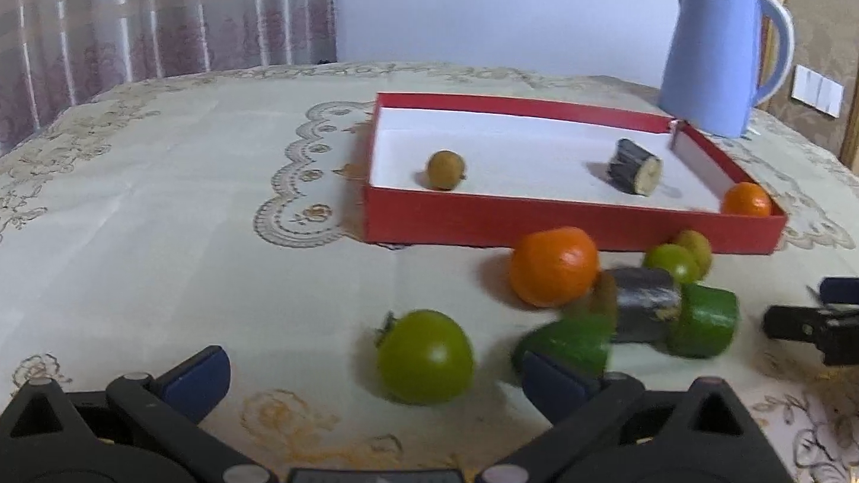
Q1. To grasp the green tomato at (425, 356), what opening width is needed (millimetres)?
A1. Looks like 35 mm.

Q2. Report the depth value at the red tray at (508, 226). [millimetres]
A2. The red tray at (508, 226) sits about 236 mm away.

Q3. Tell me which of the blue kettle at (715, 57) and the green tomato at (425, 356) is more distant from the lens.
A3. I'd go with the blue kettle.

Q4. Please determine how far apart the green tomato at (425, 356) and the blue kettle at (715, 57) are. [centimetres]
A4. Straight line: 61.5 cm.

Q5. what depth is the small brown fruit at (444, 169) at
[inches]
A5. 11.3 in.

